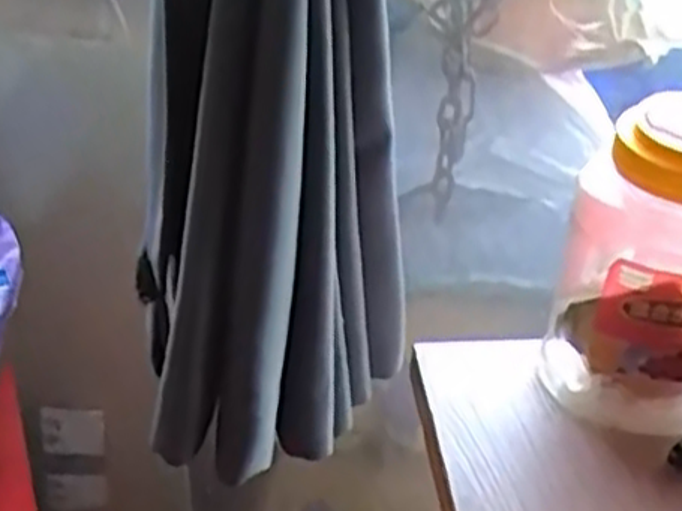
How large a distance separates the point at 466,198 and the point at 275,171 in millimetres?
578

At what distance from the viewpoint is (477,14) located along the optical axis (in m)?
0.937

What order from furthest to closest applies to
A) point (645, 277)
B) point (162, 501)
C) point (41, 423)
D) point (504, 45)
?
point (162, 501) > point (41, 423) > point (504, 45) > point (645, 277)

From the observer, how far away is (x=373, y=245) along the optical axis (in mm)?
672

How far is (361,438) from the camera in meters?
1.305

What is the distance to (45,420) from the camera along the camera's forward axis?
3.645 ft

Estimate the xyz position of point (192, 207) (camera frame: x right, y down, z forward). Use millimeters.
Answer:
(-84, -27, 568)

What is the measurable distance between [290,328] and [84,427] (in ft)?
1.913

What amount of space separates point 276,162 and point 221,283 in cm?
7.9

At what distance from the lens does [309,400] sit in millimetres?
671

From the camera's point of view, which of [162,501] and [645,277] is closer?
[645,277]

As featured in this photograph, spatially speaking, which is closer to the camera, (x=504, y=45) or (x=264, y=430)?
(x=264, y=430)

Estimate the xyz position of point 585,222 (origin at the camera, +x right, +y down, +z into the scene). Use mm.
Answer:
(138, -19, 557)

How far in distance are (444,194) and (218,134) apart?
565 millimetres

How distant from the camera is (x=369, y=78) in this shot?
2.015 ft

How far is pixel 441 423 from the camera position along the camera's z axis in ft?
1.782

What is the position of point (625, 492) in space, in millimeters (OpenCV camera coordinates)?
(148, 123, 512)

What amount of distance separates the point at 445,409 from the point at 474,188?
1.944 ft

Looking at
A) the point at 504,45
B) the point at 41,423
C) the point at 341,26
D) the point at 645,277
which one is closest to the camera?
the point at 645,277

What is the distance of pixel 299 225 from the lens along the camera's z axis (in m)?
0.593

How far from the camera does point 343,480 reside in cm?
133.2

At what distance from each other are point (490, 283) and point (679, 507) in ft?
2.668

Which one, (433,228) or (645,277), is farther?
(433,228)
